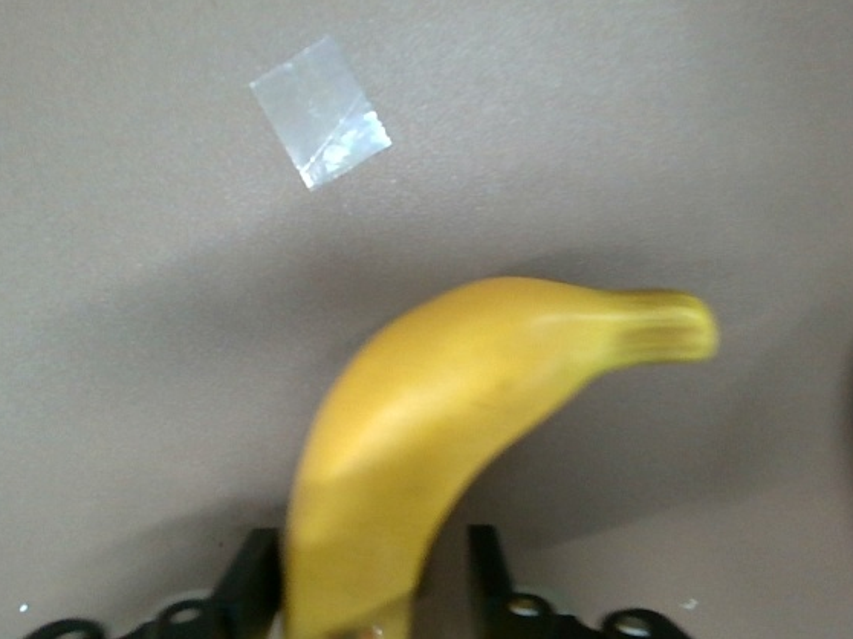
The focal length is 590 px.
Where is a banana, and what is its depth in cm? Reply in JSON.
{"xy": [471, 369], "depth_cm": 12.6}
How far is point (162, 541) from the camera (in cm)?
16.6
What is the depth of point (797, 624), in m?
0.175
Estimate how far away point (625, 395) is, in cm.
16.0
